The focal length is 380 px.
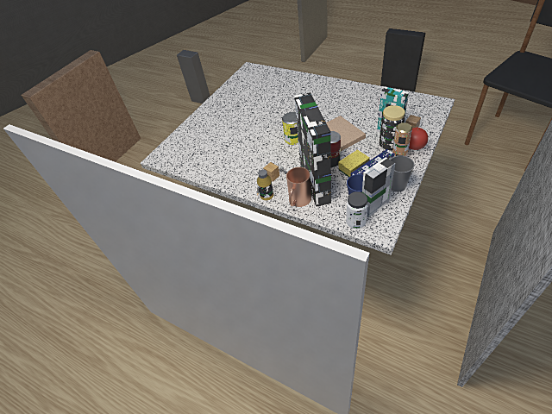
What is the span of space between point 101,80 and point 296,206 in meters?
1.84

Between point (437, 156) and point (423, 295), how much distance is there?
39.49 inches

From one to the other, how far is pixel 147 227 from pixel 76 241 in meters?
1.50

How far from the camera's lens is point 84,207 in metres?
1.22

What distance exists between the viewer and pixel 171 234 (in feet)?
3.32

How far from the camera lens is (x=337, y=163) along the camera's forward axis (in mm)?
1389

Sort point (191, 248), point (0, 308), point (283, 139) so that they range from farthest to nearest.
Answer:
point (0, 308) > point (283, 139) > point (191, 248)

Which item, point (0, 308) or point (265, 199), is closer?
point (265, 199)

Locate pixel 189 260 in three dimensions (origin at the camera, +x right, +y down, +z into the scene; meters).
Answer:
(-0.247, 0.151, 1.088)

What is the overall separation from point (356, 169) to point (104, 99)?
1931 mm

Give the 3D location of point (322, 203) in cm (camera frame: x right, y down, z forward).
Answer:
(15.4, -1.3, 127.5)

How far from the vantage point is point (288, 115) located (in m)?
1.46

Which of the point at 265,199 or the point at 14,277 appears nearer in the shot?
the point at 265,199

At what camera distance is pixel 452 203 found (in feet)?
7.09

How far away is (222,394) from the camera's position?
1631mm

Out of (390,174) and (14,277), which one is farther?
(14,277)

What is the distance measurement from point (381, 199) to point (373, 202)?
45 mm

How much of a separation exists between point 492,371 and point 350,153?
3.554 ft

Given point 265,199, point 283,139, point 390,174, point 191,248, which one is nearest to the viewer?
point 191,248

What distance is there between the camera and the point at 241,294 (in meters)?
1.08

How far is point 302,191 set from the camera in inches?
48.73

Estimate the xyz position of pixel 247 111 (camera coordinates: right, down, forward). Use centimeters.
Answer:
(-12.4, -42.2, 169.0)

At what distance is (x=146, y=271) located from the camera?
4.614 ft
